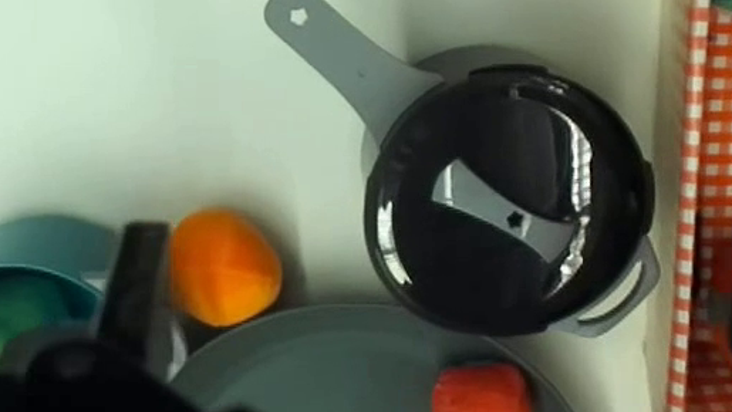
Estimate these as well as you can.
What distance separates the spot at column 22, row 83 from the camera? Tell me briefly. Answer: It's about 492 millimetres away.
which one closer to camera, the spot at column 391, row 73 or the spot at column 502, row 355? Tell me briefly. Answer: Looks like the spot at column 391, row 73.
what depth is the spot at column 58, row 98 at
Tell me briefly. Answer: Roughly 496 millimetres from the viewpoint.
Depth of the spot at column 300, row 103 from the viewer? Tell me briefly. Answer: The spot at column 300, row 103 sits about 507 millimetres away.
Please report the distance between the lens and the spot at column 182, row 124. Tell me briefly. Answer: It's about 505 millimetres away.
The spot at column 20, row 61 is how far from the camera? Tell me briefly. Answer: 488 millimetres from the camera.
